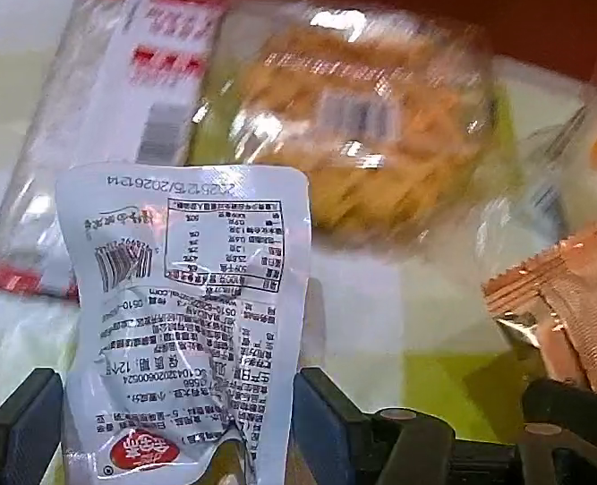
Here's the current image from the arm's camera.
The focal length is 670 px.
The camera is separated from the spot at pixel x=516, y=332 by 6.8 in.
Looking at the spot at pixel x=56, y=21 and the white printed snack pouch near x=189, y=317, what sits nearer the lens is the white printed snack pouch near x=189, y=317.
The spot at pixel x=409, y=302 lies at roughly 8.9 in from the camera.
